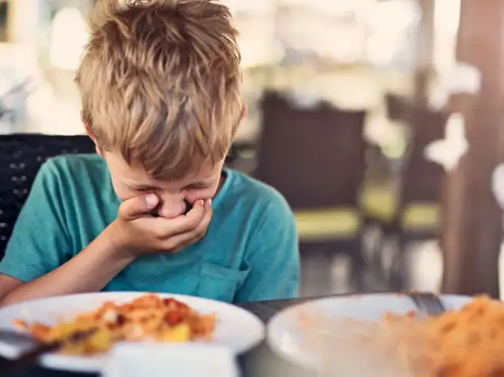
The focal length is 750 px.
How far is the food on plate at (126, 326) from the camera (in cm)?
74.1
